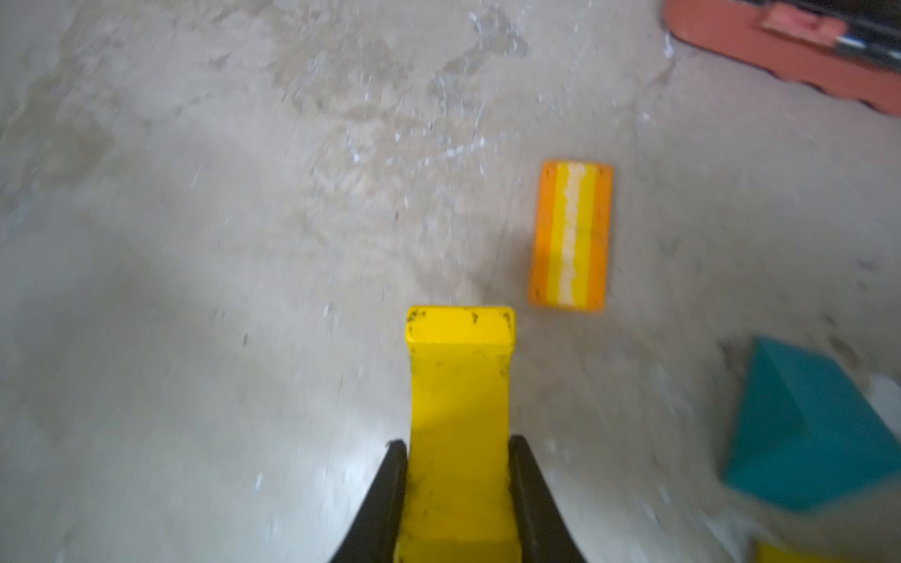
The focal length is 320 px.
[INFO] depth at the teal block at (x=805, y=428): 10.1 centimeters.
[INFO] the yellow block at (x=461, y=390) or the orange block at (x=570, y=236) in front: The yellow block.
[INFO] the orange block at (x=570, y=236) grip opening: 2.9 centimeters.
